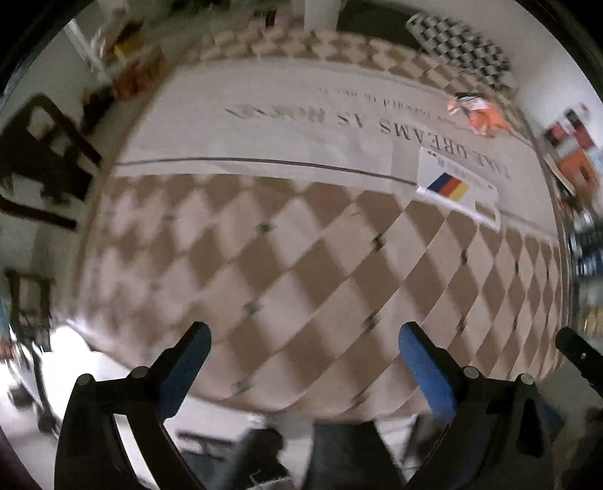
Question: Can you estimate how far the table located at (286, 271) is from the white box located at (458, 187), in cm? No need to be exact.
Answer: 26

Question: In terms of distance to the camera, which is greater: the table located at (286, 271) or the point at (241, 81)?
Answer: point at (241, 81)

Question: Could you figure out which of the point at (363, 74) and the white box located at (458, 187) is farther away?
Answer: point at (363, 74)

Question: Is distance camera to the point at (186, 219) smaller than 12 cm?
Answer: no

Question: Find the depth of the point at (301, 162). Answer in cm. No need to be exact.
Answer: 26

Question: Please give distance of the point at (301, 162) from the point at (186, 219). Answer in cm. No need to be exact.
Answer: 15

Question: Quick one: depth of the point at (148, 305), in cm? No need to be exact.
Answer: 21

